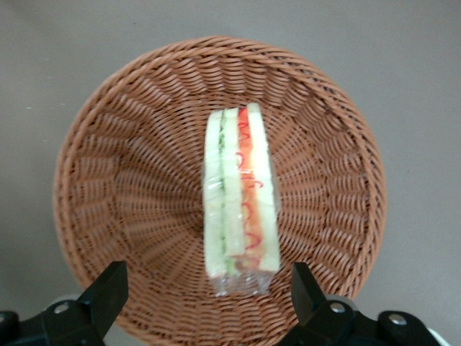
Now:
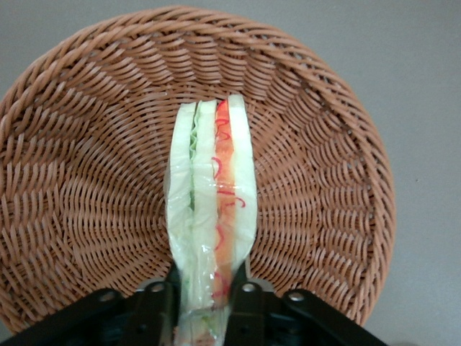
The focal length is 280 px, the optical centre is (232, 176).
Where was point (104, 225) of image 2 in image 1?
[149, 207]
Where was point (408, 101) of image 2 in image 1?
[400, 105]
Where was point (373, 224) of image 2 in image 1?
[368, 204]
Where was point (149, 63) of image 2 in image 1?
[189, 78]
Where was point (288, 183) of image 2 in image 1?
[299, 173]
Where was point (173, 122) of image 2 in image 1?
[205, 124]
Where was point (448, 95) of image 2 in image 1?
[434, 99]
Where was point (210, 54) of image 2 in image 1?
[237, 71]
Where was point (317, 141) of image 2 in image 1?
[322, 138]
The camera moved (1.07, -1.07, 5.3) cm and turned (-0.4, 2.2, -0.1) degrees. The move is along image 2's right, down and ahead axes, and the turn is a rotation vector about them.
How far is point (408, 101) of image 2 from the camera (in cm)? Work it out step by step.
Match in image 1: (400, 105)
Lens distortion: small
Without the rotation = (400, 105) rotated by (0.4, -2.2, 0.1) degrees = (386, 105)
Shift in x = 386 - 408 = -22 px
Pixels from centre = 386 - 232 = 154 px
Depth = (focal length × move right - pixels from centre × move ahead) / shift = (280 × 1.07 - 154 × 5.3) / (-22) = (299.6 - 816.2) / (-22) = -516.6 / (-22) = 23.5 cm
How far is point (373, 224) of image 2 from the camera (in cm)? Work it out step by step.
Match in image 1: (368, 204)
Lens distortion: small
Without the rotation = (368, 204) rotated by (0.4, -2.2, 0.1) degrees = (355, 202)
Shift in y = 202 - 224 = -22 px
Pixels from centre = 202 - 176 = 26 px
Depth = (focal length × move down - pixels from centre × move ahead) / shift = (280 × (-1.07) - 26 × 5.3) / (-22) = (-299.6 - 137.8) / (-22) = -437.4 / (-22) = 19.9 cm
